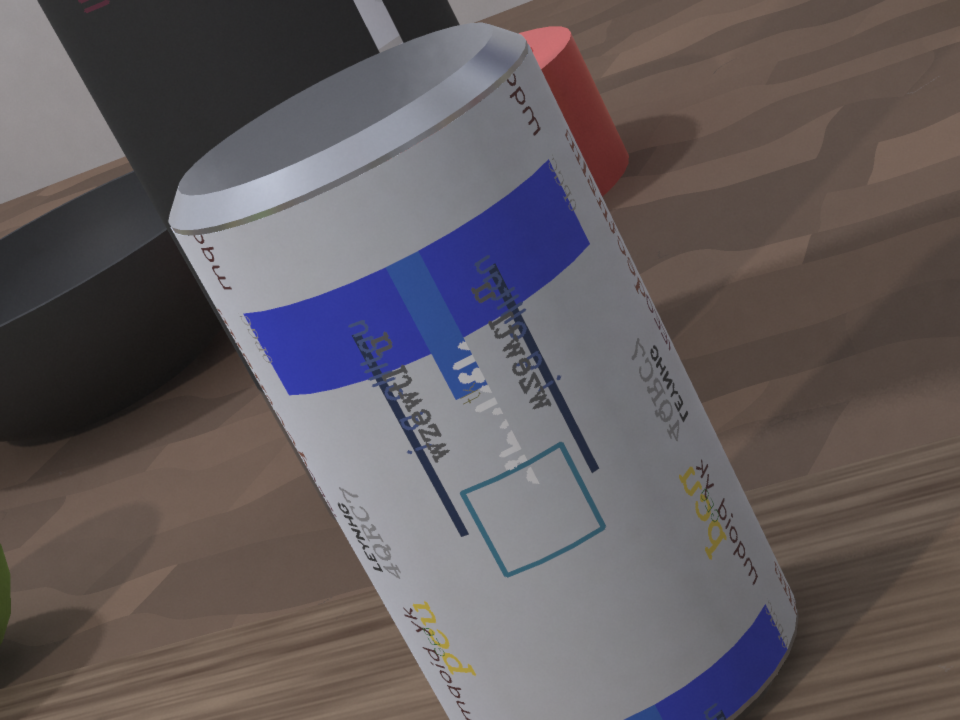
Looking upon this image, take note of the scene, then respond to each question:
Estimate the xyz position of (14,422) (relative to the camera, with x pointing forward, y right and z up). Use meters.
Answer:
(0.653, -0.158, -0.021)

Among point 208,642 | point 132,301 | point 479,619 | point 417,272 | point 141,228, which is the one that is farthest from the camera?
point 141,228

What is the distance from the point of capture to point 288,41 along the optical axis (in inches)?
16.90

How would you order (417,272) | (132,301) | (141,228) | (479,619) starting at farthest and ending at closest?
(141,228), (132,301), (479,619), (417,272)

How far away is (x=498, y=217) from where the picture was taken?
0.967 feet

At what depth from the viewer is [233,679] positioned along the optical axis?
440 millimetres

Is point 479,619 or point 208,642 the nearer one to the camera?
point 479,619

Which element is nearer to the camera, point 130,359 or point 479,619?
point 479,619

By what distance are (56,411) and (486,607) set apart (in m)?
0.369

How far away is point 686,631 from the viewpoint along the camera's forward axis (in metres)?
0.318

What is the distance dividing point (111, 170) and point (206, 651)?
734mm

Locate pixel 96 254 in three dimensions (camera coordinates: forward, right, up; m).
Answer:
(0.775, -0.155, 0.043)

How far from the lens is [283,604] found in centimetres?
46.6

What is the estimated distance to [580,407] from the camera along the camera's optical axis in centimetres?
30.4

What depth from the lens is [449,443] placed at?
301mm

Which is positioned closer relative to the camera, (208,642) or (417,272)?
(417,272)

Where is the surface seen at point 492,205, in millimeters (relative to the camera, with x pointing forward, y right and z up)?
(294, 2, 24)

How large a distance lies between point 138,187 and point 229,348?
112mm

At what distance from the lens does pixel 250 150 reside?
1.035 feet

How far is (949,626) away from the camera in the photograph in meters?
0.327

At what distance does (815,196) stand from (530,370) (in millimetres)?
267

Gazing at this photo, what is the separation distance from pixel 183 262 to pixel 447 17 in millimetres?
209
